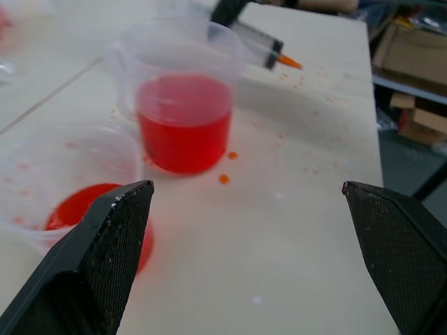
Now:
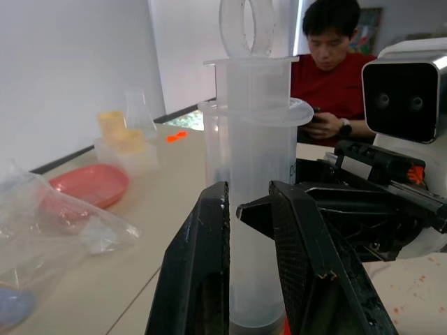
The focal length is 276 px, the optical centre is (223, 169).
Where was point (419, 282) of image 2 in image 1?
[315, 117]
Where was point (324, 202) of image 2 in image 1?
on the gripper
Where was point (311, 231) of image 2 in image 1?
on the gripper
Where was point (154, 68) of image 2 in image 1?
out of view
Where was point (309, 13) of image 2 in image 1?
out of view
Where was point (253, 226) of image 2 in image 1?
on the gripper
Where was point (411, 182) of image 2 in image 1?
out of view
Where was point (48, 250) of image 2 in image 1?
out of view
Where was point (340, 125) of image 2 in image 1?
out of view
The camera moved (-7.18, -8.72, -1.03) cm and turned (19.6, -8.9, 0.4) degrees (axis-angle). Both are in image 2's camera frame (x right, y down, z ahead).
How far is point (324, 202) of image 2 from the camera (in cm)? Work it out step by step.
Same point in image 1: it moves with the camera, so can't triangulate
Depth by eye ≈ 10.6 cm
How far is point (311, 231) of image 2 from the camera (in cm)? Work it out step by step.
Same point in image 1: it moves with the camera, so can't triangulate
Depth by eye ≈ 6.6 cm
